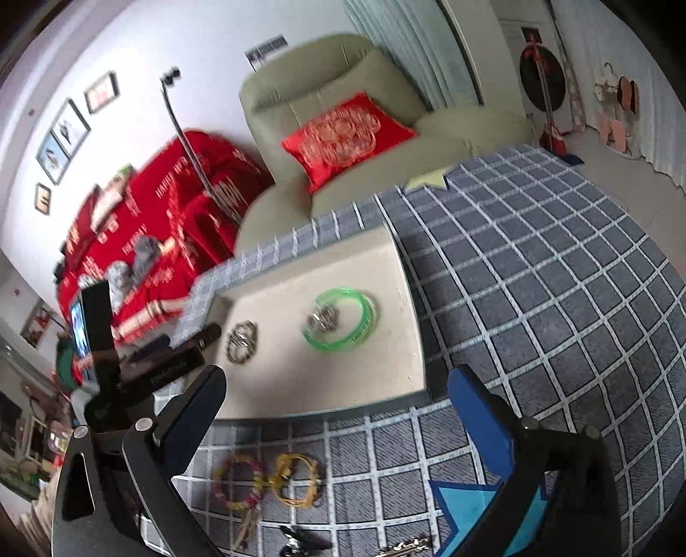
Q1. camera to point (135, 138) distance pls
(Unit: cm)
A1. Roughly 119.3 cm.

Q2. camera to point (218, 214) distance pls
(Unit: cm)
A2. Roughly 85.1 cm.

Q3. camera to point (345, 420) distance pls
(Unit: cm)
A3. Roughly 21.0 cm.

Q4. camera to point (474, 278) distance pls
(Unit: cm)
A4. Roughly 23.9 cm.

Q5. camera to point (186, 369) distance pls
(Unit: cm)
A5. Roughly 18.9 cm.

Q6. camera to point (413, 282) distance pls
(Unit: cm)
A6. Roughly 27.3 cm.

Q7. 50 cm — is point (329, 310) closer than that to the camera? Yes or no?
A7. Yes.

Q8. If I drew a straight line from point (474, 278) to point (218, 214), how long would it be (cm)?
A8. Roughly 87.1 cm.

